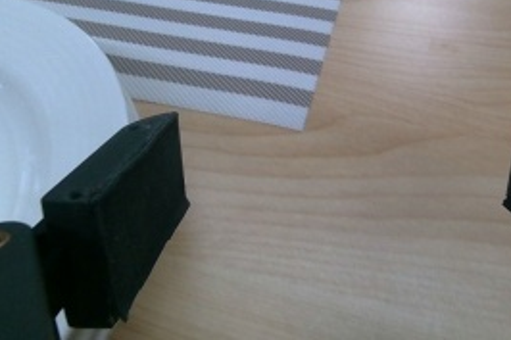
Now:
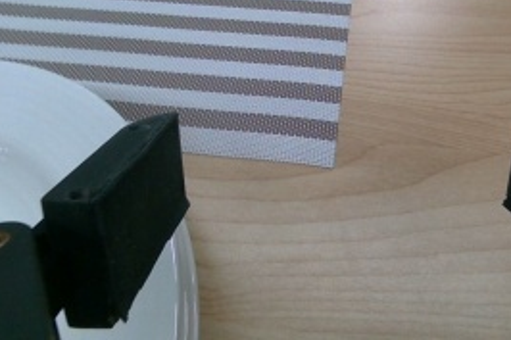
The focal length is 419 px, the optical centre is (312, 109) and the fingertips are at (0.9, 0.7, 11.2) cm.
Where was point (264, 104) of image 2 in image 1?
[245, 69]
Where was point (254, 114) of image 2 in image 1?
[235, 77]
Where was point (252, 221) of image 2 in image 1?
[217, 170]
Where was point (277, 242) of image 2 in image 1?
[238, 191]
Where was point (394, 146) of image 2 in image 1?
[364, 118]
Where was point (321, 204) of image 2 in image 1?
[285, 162]
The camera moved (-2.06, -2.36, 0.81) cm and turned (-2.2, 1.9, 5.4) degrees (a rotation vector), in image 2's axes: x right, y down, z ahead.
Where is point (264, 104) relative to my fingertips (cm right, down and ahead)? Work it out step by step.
Same point in image 1: (245, 69)
Lens distortion: small
Corrected for the turn = (245, 69) rotated by (2.2, -1.9, -5.4) degrees = (226, 60)
Shift in y = 60 − 104 = -44 px
Pixels from centre = 60 − 109 = -49 px
Depth = (focal length × move down − pixels from centre × move ahead) / shift = (419 × (-2.36) − (-49) × 0.81) / (-44) = (-988.84 − (-39.69)) / (-44) = -949.15 / (-44) = 21.6 cm
Right of the camera = (x − centre x) × depth / focal length = (264 − 312) × 21.6 / 419 = -2.5 cm
Down from the camera = (y − centre y) × depth / focal length = (104 − 109) × 21.6 / 419 = -0.3 cm
Offset = (right, down, depth) − fingertips = (-2.5, -0.3, 21.6) − (0.9, 0.7, 11.2) = (-3.4, -1.0, 10.4) cm
Between the fingers? no
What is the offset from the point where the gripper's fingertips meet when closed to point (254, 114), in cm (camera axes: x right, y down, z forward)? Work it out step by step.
Same point in image 1: (235, 77)
Lens distortion: small
Corrected for the turn = (235, 77) rotated by (2.2, -1.9, -5.4) degrees = (217, 69)
Shift in y = 69 − 114 = -45 px
Pixels from centre = 69 − 109 = -40 px
Depth = (focal length × move down − pixels from centre × move ahead) / shift = (419 × (-2.36) − (-40) × 0.81) / (-45) = (-988.84 − (-32.4)) / (-45) = -956.44 / (-45) = 21.3 cm
Right of the camera = (x − centre x) × depth / focal length = (254 − 312) × 21.3 / 419 = -2.9 cm
Down from the camera = (y − centre y) × depth / focal length = (114 − 109) × 21.3 / 419 = 0.3 cm
Offset = (right, down, depth) − fingertips = (-2.9, 0.3, 21.3) − (0.9, 0.7, 11.2) = (-3.8, -0.4, 10.1) cm
Between the fingers? no
